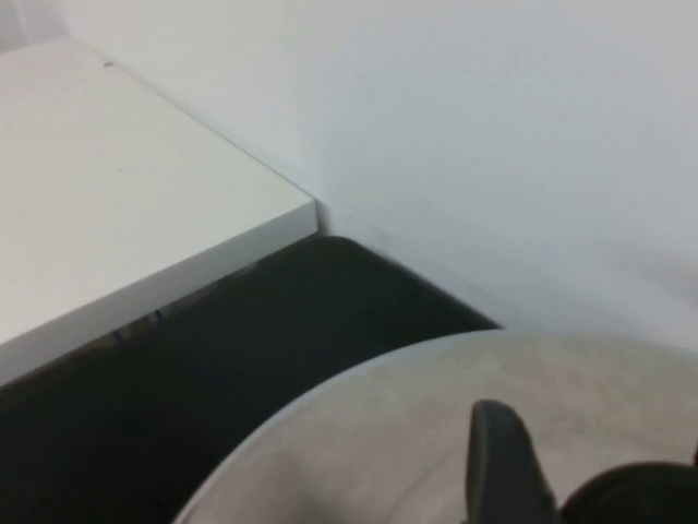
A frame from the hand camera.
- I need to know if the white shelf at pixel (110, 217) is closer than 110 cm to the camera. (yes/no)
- Yes.
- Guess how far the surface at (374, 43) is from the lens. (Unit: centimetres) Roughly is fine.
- Around 38 cm.
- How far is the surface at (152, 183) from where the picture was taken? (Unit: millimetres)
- Around 553 mm.
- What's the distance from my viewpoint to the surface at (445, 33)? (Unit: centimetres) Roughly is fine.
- Around 34 cm.
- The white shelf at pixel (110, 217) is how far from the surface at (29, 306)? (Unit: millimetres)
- Around 104 mm.
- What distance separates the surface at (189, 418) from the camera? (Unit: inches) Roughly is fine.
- Around 14 in.
